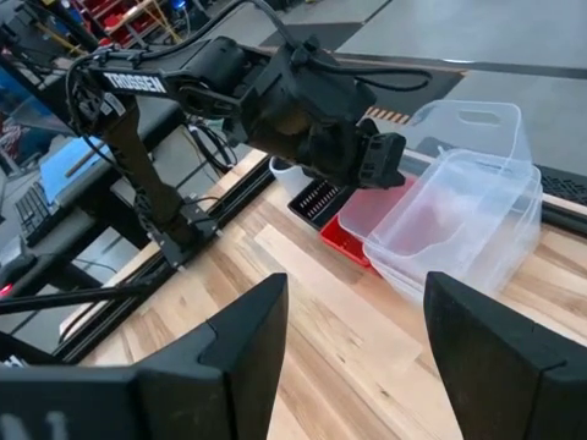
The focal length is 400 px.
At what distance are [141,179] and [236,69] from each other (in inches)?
14.97

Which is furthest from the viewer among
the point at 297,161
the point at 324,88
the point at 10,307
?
the point at 10,307

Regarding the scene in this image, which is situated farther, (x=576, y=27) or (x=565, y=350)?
(x=576, y=27)

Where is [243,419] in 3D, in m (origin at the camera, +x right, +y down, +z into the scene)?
(-0.008, 0.034, 0.068)

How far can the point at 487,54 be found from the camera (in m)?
2.343

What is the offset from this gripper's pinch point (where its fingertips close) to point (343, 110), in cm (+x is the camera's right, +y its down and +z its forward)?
(2.7, -11.8, 24.9)

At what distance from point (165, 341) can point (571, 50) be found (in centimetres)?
236.1

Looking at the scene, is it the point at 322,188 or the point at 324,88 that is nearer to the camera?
the point at 324,88

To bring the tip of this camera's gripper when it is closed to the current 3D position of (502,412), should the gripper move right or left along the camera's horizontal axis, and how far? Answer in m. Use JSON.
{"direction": "right", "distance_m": 0.018}

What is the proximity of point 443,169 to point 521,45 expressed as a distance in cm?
223.9

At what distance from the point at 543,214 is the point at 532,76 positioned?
6.276 feet

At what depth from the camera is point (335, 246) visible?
592 mm

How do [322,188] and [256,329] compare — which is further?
[322,188]

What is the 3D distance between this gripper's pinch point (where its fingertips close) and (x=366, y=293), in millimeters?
483

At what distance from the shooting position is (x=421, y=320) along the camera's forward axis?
501mm

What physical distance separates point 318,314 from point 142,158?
384 mm

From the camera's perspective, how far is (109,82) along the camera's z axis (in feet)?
1.604

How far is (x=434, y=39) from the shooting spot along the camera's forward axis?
278.4 cm

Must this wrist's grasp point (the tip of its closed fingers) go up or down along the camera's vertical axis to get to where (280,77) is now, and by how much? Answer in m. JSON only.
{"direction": "up", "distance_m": 0.144}

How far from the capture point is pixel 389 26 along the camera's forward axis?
130.45 inches

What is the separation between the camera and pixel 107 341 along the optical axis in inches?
33.38

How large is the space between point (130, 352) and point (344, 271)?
45.7 cm

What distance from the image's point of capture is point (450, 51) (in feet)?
8.417

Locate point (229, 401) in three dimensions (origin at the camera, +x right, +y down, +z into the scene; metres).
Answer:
(-0.010, 0.028, 0.061)

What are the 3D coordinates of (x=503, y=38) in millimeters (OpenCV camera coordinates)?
(1291, -1119, 2357)

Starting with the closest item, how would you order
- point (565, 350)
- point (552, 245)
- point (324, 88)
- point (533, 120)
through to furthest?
point (565, 350)
point (324, 88)
point (552, 245)
point (533, 120)

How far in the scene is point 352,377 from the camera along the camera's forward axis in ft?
1.642
